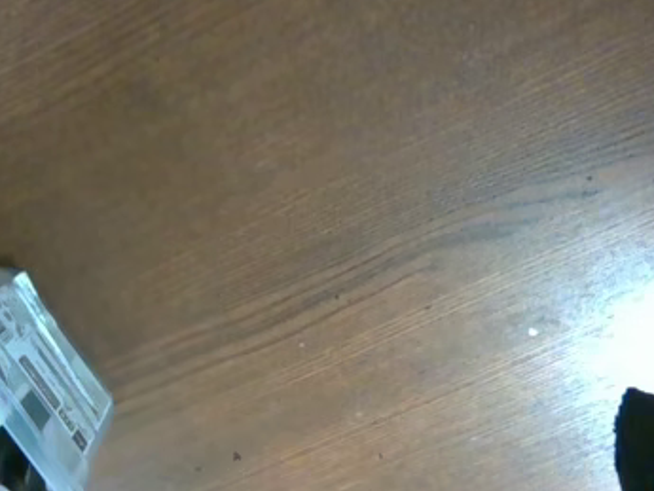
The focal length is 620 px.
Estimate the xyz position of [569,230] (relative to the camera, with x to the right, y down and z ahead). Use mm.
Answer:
(133, -9, 351)

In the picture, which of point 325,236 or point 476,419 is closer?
point 325,236

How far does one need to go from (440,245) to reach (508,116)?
7.8 cm

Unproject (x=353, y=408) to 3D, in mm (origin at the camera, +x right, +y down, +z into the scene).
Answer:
(15, 95, 371)

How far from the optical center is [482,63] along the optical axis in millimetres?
325

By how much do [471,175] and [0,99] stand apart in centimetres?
25.8

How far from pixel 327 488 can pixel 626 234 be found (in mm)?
228

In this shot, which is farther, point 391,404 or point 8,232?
point 391,404

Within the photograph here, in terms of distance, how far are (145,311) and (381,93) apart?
0.180m

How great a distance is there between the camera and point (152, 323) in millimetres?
351

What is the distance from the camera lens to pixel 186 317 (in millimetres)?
351

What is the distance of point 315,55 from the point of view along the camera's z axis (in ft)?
1.046

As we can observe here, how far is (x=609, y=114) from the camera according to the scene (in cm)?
33.6

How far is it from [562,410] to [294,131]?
8.94 inches

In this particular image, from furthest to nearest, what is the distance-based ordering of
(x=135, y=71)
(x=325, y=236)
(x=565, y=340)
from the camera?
(x=565, y=340) → (x=325, y=236) → (x=135, y=71)

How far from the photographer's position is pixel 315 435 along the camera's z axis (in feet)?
1.229

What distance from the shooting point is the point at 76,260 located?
33.9 centimetres

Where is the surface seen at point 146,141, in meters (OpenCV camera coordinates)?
(-0.098, -0.057, 0.324)

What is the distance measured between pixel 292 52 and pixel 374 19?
0.149 feet

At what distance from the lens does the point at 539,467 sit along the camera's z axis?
0.389 metres

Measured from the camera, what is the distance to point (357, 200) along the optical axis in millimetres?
340

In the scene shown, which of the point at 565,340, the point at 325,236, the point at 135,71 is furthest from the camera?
the point at 565,340

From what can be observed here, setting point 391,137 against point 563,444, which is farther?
point 563,444
